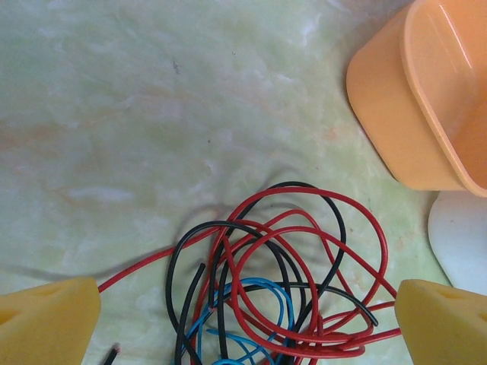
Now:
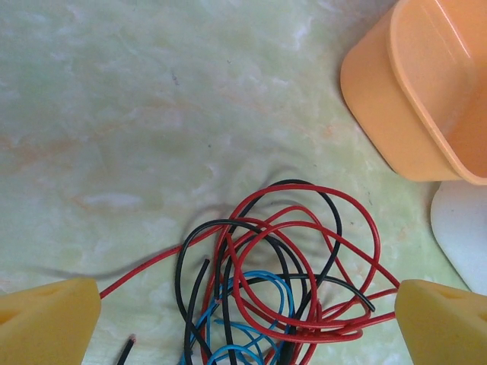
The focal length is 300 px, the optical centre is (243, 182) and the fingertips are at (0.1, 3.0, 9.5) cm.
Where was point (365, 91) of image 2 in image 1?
[372, 94]
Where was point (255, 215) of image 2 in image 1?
[254, 217]
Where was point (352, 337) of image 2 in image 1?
[354, 353]
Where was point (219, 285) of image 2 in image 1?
[214, 292]
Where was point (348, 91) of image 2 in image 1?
[354, 93]
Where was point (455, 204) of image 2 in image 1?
[455, 214]
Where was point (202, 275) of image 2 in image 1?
[197, 281]
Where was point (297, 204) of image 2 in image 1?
[298, 208]
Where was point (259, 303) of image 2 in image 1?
[256, 313]
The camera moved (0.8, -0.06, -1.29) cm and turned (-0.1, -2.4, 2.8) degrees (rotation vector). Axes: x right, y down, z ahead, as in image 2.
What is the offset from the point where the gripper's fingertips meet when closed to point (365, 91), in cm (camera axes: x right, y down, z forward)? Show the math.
Same point in image 1: (372, 94)
Lens distortion: small
With the camera's turn undone = (372, 94) rotated by (0.1, 2.4, -2.8) degrees = (383, 85)
Shift in x = 383 - 365 = 18 px
Pixels from centre = 383 - 243 = 140 px
Depth = (focal length * move right - pixels from centre * move ahead) / shift = (300 * 0.8 - 140 * (-1.29)) / 18 = (240 - (-180.6)) / 18 = 420.6 / 18 = 23.4 cm
Right of the camera = (x - centre x) * depth / focal length = (365 - 243) * 23.4 / 300 = 9.5 cm
Down from the camera = (y - centre y) * depth / focal length = (91 - 182) * 23.4 / 300 = -7.1 cm
From the fingertips = (right, down, depth) - fingertips = (9.5, -7.1, 23.4) - (0.1, 3.0, 9.5) = (9.4, -10.1, 13.9) cm
If I closed now, would that point be between the fingertips? no
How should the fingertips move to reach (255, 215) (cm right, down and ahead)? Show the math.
Same point in image 1: (254, 217)
Lens distortion: small
With the camera's turn undone = (254, 217) rotated by (0.1, 2.4, -2.8) degrees = (268, 216)
Shift in x = 268 - 255 = 13 px
Pixels from centre = 268 - 243 = 25 px
Depth = (focal length * move right - pixels from centre * move ahead) / shift = (300 * 0.8 - 25 * (-1.29)) / 13 = (240 - (-32.25)) / 13 = 272.25 / 13 = 20.9 cm
Right of the camera = (x - centre x) * depth / focal length = (255 - 243) * 20.9 / 300 = 0.8 cm
Down from the camera = (y - centre y) * depth / focal length = (215 - 182) * 20.9 / 300 = 2.3 cm
From the fingertips = (right, down, depth) - fingertips = (0.8, 2.3, 20.9) - (0.1, 3.0, 9.5) = (0.7, -0.7, 11.4) cm
If I closed now, would that point be between the fingertips? no
